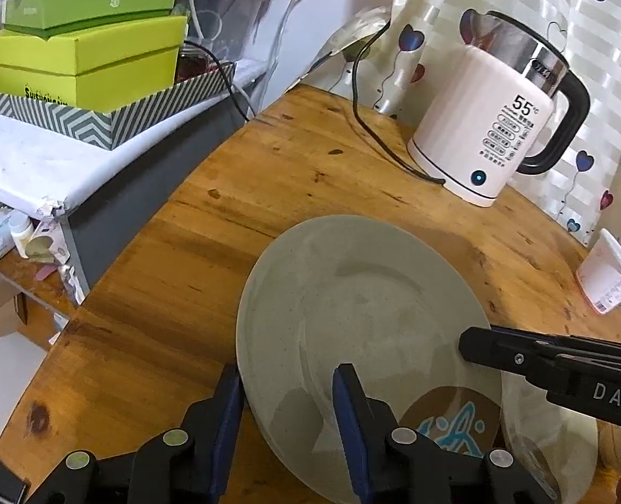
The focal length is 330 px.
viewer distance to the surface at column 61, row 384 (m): 0.11
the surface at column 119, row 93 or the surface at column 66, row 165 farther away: surface at column 119, row 93
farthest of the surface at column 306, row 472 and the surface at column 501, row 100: surface at column 501, row 100
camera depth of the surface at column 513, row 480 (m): 0.05
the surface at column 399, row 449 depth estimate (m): 0.07
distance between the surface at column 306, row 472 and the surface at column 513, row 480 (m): 0.07
